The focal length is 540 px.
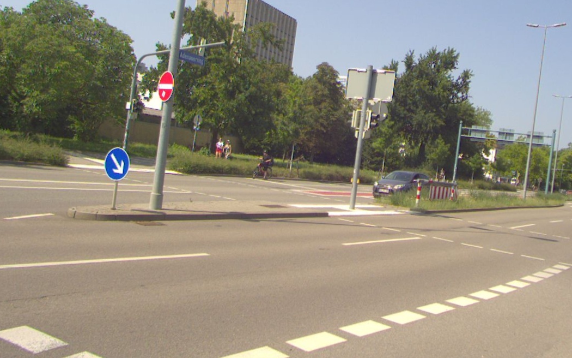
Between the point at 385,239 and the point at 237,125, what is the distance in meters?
32.8

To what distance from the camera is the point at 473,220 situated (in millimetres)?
18522

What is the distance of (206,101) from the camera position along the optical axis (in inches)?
1588

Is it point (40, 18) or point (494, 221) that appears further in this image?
point (40, 18)

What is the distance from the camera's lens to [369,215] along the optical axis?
636 inches

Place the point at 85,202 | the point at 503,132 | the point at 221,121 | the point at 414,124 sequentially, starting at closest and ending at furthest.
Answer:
1. the point at 85,202
2. the point at 221,121
3. the point at 503,132
4. the point at 414,124

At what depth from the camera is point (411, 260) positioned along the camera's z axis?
355 inches

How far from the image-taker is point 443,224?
15847 millimetres

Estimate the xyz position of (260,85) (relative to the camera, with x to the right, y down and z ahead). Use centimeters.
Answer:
(-200, -729, 4368)

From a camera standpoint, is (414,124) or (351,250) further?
(414,124)

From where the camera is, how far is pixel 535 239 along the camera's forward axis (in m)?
14.4

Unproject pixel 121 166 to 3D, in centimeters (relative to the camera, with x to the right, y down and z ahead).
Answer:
(-303, -23, 1036)

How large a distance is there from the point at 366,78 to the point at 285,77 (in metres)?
26.8

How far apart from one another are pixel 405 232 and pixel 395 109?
63.8 meters

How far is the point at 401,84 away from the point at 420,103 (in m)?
5.05

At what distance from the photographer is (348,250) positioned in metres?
9.32

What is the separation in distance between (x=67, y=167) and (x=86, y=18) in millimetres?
10608

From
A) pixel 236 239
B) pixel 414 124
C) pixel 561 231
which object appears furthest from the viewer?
pixel 414 124

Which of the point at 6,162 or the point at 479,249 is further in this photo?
the point at 6,162

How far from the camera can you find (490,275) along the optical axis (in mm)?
8362

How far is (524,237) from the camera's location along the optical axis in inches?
574

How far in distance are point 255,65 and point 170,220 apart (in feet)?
120

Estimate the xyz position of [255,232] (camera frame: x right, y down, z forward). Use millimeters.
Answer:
(-561, 967, 10311)
